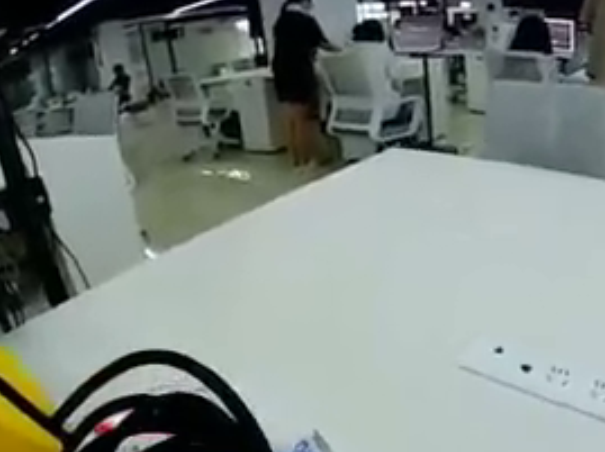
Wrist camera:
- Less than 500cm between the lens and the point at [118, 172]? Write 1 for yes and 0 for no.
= 1
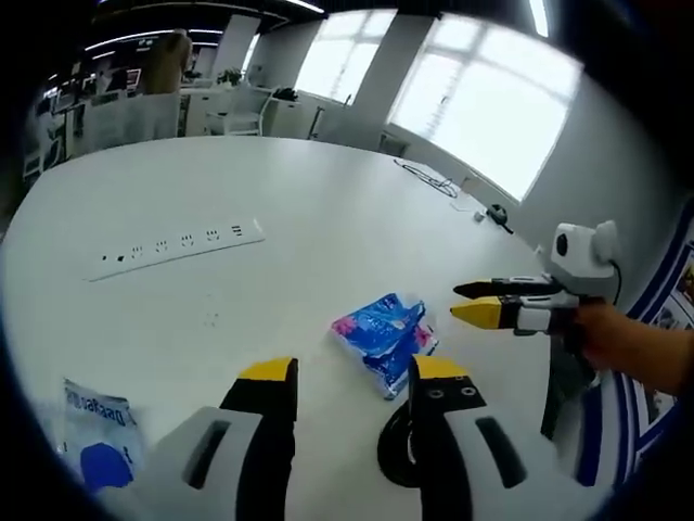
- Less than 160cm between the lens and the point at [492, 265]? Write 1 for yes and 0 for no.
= 1
